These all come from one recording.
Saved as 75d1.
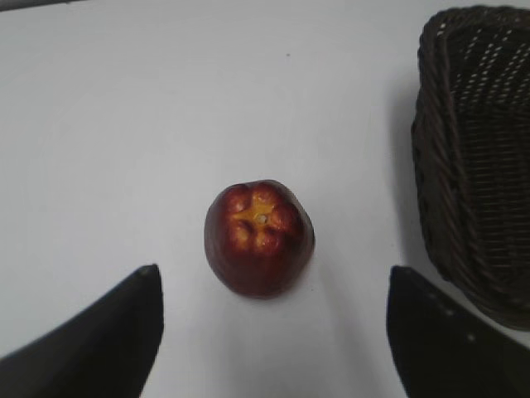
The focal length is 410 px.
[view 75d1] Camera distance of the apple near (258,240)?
23 cm.
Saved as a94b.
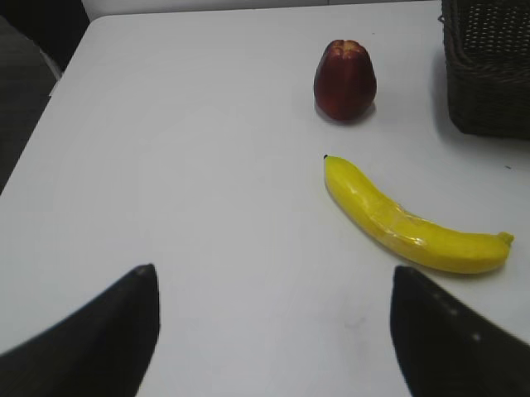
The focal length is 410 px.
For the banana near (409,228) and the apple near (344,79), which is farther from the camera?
The apple.
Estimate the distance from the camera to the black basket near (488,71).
40 cm.
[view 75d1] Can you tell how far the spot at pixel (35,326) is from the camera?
28 cm.
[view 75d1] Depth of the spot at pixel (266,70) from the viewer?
34 cm.
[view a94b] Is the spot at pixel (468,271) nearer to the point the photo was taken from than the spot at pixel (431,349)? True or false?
False.
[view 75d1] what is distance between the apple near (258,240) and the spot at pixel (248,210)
2 cm.
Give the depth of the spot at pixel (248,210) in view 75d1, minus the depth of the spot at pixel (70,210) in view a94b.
-20 cm.
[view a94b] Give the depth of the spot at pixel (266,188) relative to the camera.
44 cm.
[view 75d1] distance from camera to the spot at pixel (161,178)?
31 cm.
